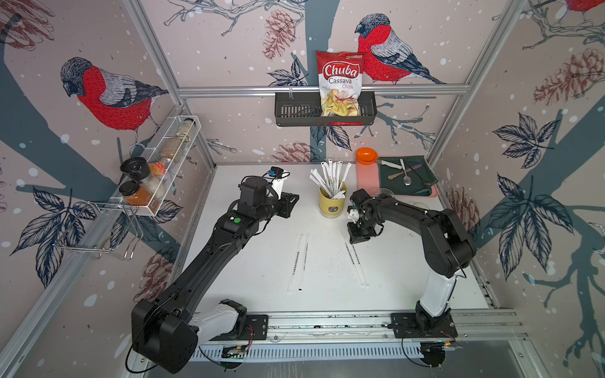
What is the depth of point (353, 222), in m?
0.864
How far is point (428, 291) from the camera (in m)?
0.620
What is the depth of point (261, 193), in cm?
58.6
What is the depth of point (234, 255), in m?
0.522
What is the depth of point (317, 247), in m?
0.927
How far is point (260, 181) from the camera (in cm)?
59.6
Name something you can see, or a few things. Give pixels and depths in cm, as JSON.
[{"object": "orange bowl", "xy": [364, 156], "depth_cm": 119.4}, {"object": "white handle knife", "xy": [383, 162], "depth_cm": 121.2}, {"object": "metal spoon", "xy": [407, 180], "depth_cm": 114.6}, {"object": "wooden spoon", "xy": [390, 177], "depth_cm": 115.0}, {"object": "yellow straw cup", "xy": [330, 208], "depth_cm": 93.8}, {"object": "green mat", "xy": [416, 177], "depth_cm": 115.4}]
